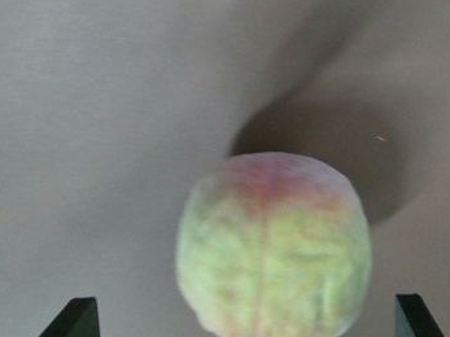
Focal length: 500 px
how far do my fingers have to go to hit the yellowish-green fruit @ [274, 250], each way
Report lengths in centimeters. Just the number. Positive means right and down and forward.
+0.9, -1.9, -0.1

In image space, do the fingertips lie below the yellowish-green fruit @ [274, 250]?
yes

